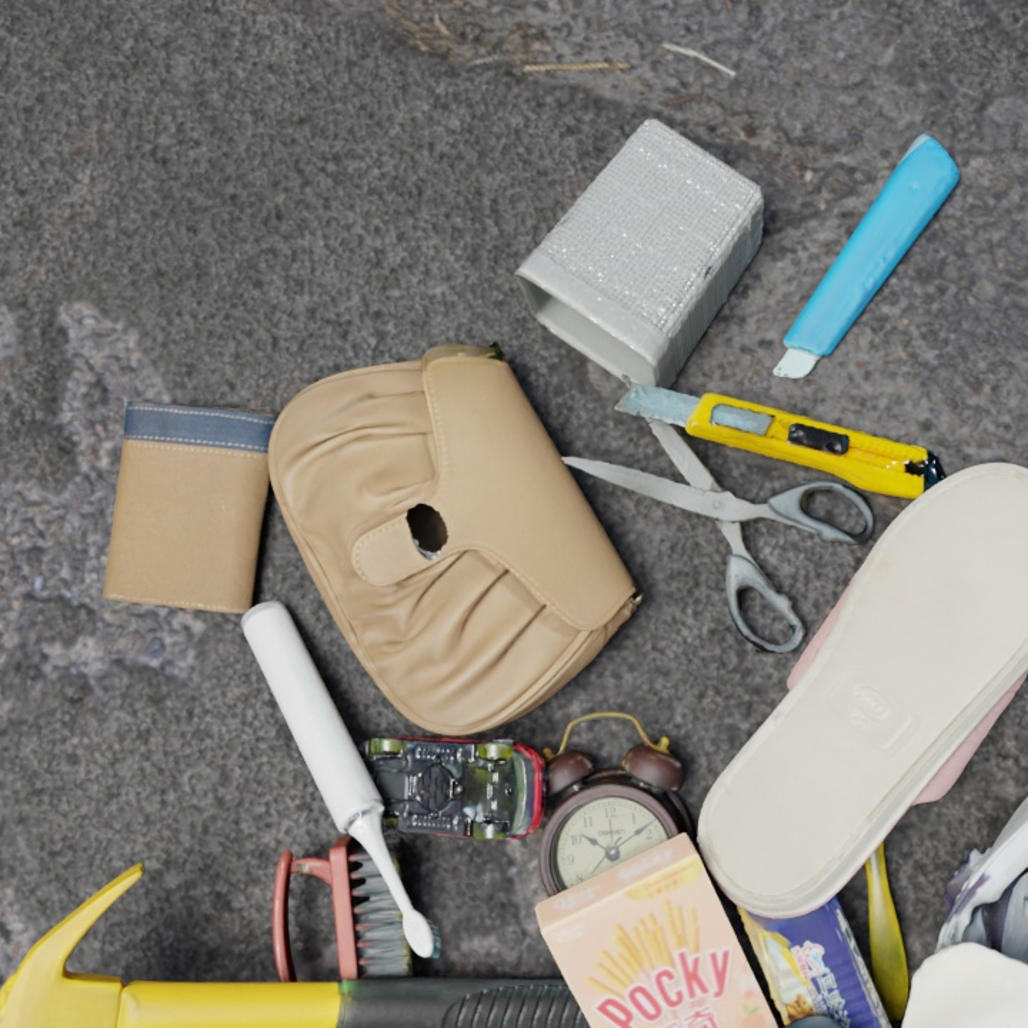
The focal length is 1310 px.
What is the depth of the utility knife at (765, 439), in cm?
70.5
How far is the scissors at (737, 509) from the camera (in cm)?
71.0
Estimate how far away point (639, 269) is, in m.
0.669
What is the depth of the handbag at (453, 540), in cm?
69.2
